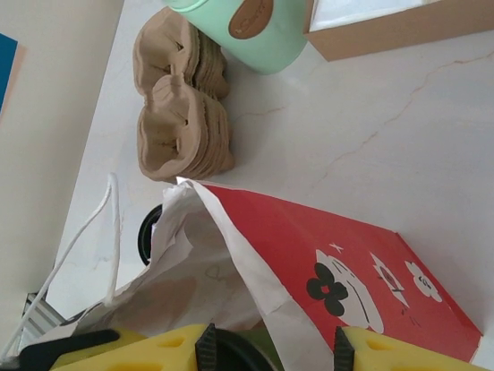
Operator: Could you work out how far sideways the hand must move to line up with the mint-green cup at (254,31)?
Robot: 0.9 inches to the left
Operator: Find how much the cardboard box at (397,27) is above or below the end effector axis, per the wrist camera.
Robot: 3.2 inches up
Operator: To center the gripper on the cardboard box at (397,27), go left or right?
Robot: right
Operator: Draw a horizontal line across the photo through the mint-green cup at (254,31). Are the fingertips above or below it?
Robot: below
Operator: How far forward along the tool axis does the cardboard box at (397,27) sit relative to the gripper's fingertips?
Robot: roughly 11.8 inches
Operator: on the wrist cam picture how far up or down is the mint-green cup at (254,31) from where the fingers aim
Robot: 3.1 inches up
